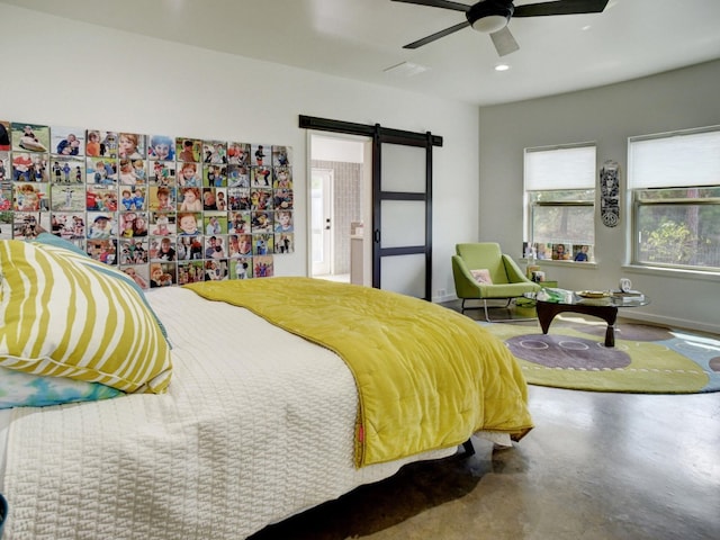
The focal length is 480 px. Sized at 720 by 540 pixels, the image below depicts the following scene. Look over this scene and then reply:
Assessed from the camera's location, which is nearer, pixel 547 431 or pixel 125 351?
pixel 125 351

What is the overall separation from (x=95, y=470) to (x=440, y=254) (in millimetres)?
5671

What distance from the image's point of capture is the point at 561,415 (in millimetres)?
2797

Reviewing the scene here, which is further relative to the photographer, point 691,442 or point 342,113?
point 342,113

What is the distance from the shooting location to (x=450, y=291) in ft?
21.7

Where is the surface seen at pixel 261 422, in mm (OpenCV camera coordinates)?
(-285, 441, 1373)

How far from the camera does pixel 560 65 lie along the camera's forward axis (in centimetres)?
480

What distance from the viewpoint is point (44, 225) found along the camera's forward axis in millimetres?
3625

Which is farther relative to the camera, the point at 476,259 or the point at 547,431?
the point at 476,259

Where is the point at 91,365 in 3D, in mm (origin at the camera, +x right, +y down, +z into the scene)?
(-669, 237, 1185)

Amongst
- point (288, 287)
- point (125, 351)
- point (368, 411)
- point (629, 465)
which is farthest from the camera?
point (288, 287)

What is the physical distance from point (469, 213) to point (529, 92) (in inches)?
68.7

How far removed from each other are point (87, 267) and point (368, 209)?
14.3 feet

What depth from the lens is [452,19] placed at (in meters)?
3.71

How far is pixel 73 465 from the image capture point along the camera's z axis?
3.57 feet

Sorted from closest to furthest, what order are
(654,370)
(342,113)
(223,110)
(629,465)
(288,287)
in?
(629,465)
(288,287)
(654,370)
(223,110)
(342,113)

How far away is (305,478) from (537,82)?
208 inches

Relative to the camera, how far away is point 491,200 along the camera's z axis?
22.2ft

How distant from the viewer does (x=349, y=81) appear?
5.30m

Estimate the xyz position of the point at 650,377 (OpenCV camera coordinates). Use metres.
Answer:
(2.08, 0.77, 3.39)

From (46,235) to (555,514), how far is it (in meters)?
2.43

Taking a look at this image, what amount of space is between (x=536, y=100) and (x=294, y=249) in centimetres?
376

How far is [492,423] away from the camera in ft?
6.57
